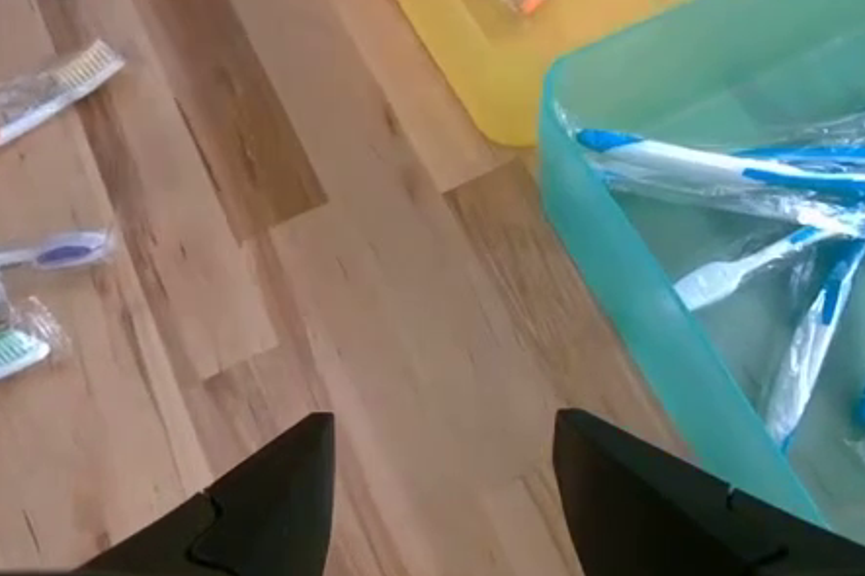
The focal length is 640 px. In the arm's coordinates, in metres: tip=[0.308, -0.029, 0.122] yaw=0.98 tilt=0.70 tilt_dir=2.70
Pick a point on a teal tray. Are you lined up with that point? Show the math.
Teal tray: at (672, 356)
Going straight down, the gripper lands at: (467, 490)
Error right in the image: about 0.068 m
Error up in the image: about 0.039 m
Image right, in the arm's axes = (cos(yaw), sin(yaw)) = (cos(0.98), sin(0.98)) = (0.557, 0.830)
Image up, in the arm's axes = (-sin(yaw), cos(yaw)) = (-0.830, 0.557)
Move = error right * image right + error up * image up = 0.068 * (0.557, 0.830) + 0.039 * (-0.830, 0.557) = (0.006, 0.078) m
Goal = tip + move = (0.308, -0.029) + (0.006, 0.078) = (0.314, 0.049) m
Length of the move = sqrt(0.006^2 + 0.078^2) = 0.078 m
Lined up (within 0.02 m)? 0.078 >= 0.02, so no
